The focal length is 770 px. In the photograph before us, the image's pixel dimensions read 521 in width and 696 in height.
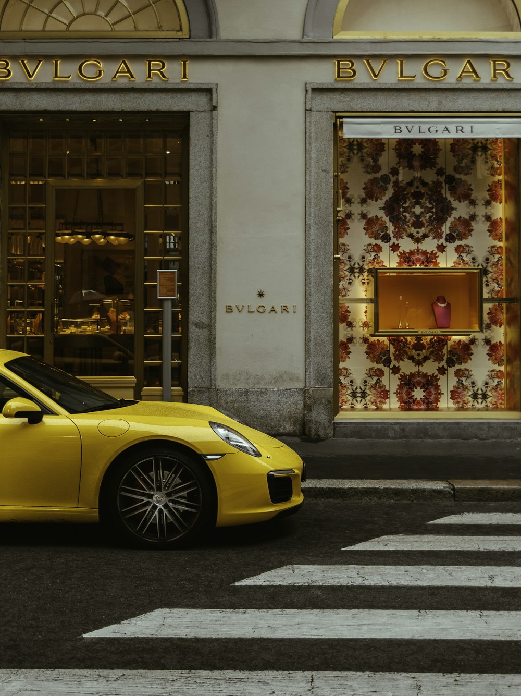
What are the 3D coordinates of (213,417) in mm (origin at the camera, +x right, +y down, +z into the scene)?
(-365, 537, 5957)

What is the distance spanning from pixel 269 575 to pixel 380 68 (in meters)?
7.90

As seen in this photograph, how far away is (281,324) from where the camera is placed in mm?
10492

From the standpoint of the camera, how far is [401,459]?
8.86m

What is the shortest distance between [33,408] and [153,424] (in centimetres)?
84

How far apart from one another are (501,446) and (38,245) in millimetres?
7054

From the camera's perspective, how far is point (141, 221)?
1121cm

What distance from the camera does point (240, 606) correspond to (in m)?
4.24

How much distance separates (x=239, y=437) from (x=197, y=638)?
201 cm

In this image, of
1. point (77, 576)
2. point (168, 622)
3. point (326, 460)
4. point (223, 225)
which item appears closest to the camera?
point (168, 622)

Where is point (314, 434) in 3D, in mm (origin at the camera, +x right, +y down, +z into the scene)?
(728, 1168, 10375)

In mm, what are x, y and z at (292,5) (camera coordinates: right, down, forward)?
(431, -4677, 10516)

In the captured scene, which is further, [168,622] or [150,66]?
[150,66]

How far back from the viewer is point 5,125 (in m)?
11.1

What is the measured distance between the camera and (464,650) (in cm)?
362

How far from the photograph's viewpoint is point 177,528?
537cm

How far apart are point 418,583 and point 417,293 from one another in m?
7.00

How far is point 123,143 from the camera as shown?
11211 millimetres

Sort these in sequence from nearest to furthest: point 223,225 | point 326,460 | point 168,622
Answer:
point 168,622 → point 326,460 → point 223,225

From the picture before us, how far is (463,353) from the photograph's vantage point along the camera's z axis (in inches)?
442

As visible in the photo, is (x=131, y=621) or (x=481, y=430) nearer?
(x=131, y=621)

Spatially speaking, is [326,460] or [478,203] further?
[478,203]

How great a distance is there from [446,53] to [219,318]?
15.6ft
